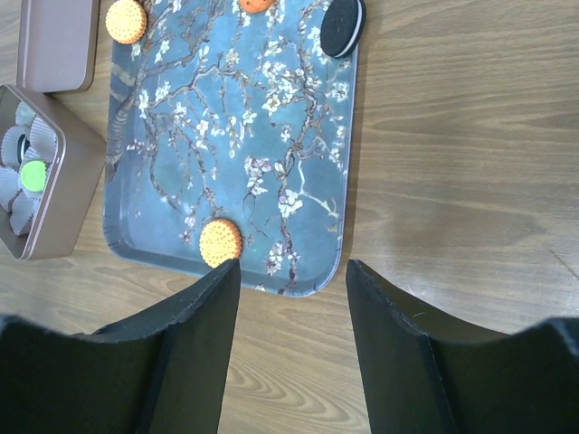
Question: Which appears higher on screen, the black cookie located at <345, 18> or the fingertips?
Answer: the black cookie located at <345, 18>

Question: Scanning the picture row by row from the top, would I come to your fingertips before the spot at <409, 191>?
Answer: no

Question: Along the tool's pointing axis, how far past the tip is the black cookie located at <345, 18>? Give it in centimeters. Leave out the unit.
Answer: 21

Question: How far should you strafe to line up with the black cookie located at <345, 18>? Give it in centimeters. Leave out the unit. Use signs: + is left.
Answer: -4

